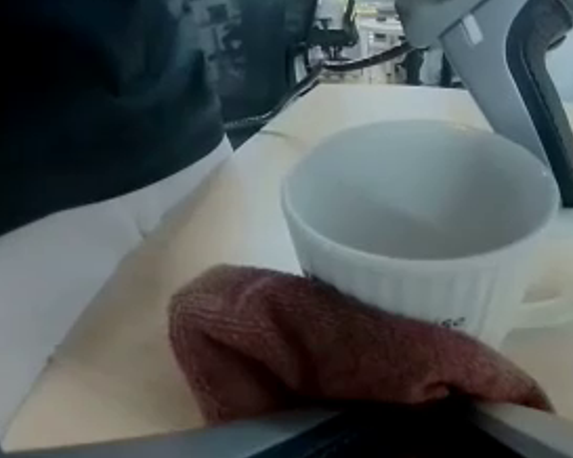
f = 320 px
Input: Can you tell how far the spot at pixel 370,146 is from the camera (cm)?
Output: 12.8
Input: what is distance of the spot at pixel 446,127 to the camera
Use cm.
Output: 11.6
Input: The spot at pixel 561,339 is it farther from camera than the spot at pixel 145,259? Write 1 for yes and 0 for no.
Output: 0
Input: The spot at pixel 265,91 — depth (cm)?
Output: 98.7
